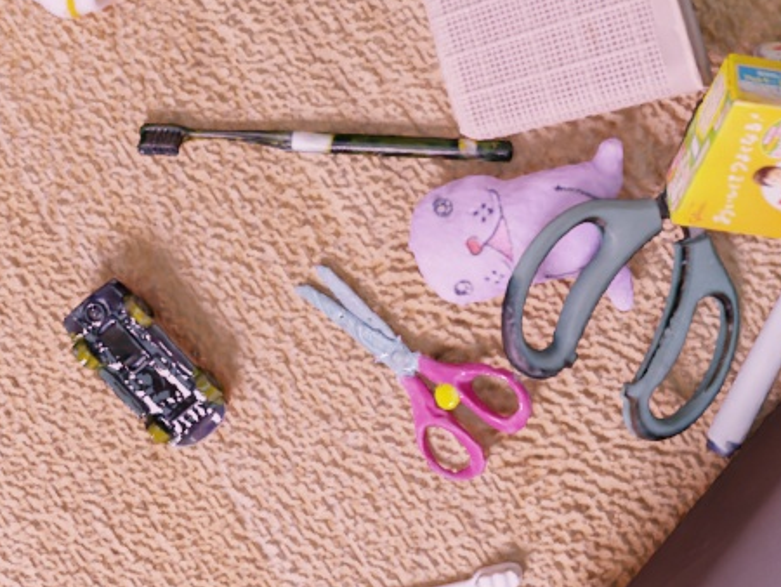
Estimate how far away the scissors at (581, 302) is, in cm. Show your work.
Edge pixels: (661, 194), (659, 440)
Physical size across the view ≈ 11.6 cm
Apparent size = √((661 − 659)² + (440 − 194)²) = 246 px
Focal length ≈ 1590 px
Depth = focal length × physical size ÷ apparent size = 1590 × 11.6 ÷ 246 = 75.0 cm
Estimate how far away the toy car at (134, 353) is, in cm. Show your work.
Edge pixels: (82, 300), (209, 434)
Physical size across the view ≈ 9.1 cm
Apparent size = √((209 − 82)² + (434 − 300)²) = 185 px
Depth = focal length × physical size ÷ apparent size = 1590 × 9.1 ÷ 185 = 78.2 cm
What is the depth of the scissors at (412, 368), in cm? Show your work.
Edge pixels: (299, 284), (484, 470)
Physical size across the view ≈ 13.0 cm
Apparent size = √((484 − 299)² + (470 − 284)²) = 262 px
Depth = focal length × physical size ÷ apparent size = 1590 × 13.0 ÷ 262 = 78.9 cm
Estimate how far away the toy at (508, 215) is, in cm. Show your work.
Edge pixels: (418, 268), (628, 270)
Physical size across the view ≈ 10.1 cm
Apparent size = √((628 − 418)² + (270 − 268)²) = 210 px
Depth = focal length × physical size ÷ apparent size = 1590 × 10.1 ÷ 210 = 76.5 cm
